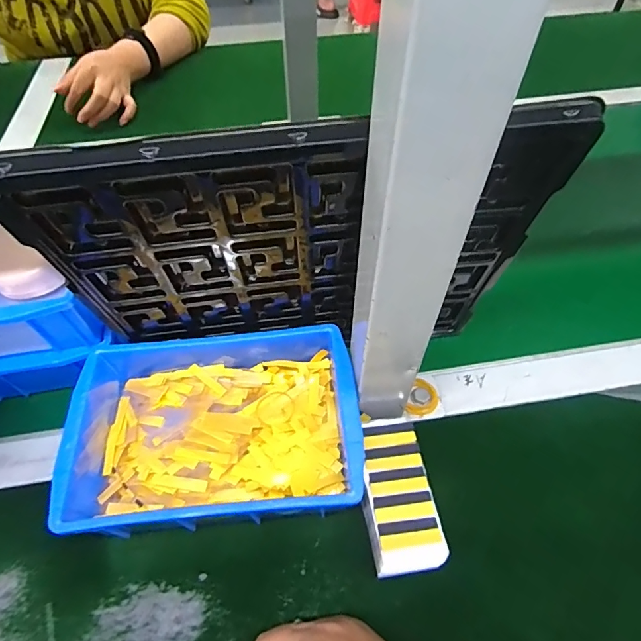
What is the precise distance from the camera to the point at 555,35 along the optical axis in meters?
0.755

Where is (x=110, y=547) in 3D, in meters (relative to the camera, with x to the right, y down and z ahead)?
(-0.151, 0.164, 0.312)

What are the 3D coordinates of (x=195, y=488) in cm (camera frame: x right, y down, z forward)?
(-9.0, 12.0, 30.9)

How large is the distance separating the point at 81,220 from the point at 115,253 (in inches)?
1.27

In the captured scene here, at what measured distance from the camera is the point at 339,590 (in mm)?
293

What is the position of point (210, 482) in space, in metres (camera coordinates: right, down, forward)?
(-0.079, 0.116, 0.309)

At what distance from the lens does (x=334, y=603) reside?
0.951 ft

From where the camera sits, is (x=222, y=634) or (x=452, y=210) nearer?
(x=452, y=210)

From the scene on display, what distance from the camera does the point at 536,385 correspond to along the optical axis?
0.381 meters

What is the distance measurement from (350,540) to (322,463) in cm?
5.9

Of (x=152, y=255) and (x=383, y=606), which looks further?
(x=383, y=606)

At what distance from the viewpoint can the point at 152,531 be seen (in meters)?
0.317

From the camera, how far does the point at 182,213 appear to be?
228 mm

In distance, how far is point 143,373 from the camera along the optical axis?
36.6cm

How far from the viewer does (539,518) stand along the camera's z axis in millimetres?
327

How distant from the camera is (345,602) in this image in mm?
289

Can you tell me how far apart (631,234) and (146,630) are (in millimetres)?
572

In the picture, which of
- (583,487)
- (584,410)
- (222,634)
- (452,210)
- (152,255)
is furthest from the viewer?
(584,410)

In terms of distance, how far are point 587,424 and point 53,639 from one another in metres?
0.423

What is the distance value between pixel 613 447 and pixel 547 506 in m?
0.075

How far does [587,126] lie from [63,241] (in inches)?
10.52

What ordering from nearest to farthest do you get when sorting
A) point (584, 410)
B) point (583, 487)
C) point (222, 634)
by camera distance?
point (222, 634)
point (583, 487)
point (584, 410)

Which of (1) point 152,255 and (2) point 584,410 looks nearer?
(1) point 152,255
